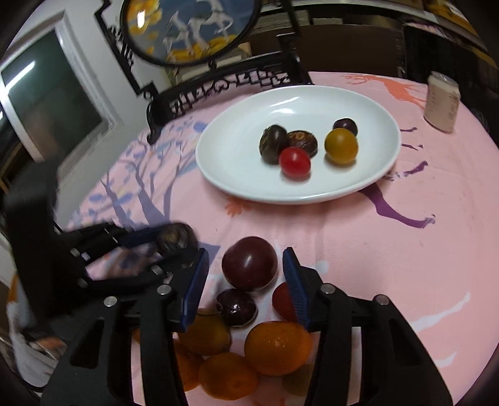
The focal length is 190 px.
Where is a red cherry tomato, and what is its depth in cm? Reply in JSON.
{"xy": [293, 160], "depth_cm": 17.2}
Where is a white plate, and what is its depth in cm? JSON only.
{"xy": [227, 154], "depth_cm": 25.2}
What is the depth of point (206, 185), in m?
0.235
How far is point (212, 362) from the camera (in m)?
0.089
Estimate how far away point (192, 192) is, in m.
0.234
